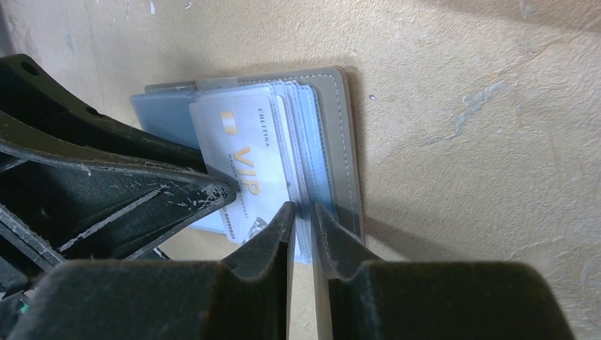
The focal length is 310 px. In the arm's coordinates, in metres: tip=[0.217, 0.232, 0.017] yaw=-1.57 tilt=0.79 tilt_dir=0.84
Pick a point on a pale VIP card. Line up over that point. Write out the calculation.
Pale VIP card: at (232, 118)
Going straight down, the gripper lands at: (315, 198)
Offset right in the image ≈ -0.036 m
Offset up in the image ≈ 0.039 m
Image right, in the arm's axes = (cos(yaw), sin(yaw)) = (cos(-1.57), sin(-1.57)) = (0.001, -1.000)
Image up, in the arm's axes = (-sin(yaw), cos(yaw)) = (1.000, 0.001)
Move = offset right × image right + offset up × image up = -0.036 × (0.001, -1.000) + 0.039 × (1.000, 0.001) = (0.039, 0.036) m
New position = tip + move = (0.217, 0.232) + (0.039, 0.036) = (0.256, 0.268) m
Distance to move = √(0.039² + 0.036²) = 0.053 m
Lined up to begin with (within 0.02 m)? 0.053 ≥ 0.02, so no
